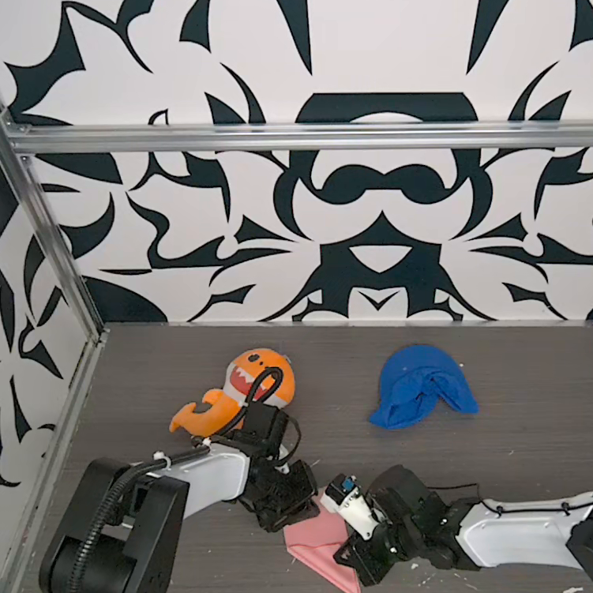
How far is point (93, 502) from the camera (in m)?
0.522
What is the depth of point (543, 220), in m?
1.105
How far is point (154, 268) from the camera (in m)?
1.182
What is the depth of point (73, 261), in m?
1.153
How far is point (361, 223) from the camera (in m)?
1.109
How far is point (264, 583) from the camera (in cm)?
88.9
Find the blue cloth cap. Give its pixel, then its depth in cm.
(412, 381), 107.3 cm
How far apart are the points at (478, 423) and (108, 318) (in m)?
0.807
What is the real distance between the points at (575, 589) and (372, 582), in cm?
31.6
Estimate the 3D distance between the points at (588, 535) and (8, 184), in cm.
103.1
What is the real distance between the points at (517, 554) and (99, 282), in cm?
97.3
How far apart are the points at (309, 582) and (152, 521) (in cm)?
44.3
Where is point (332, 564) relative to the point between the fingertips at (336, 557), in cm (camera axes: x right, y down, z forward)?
-0.6, 0.7, -0.8
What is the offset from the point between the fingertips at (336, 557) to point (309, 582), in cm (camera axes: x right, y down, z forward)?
-4.1, 3.4, -1.0
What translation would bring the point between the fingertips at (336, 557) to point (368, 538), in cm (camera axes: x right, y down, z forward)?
4.6, -4.9, -8.0
